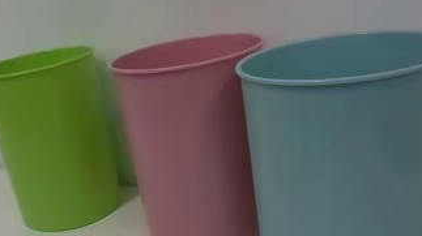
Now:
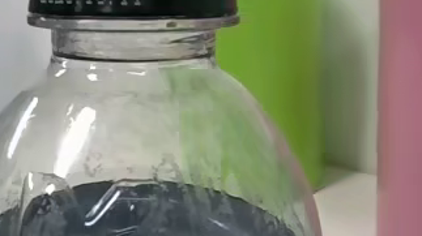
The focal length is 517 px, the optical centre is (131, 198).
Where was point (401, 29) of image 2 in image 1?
[126, 107]
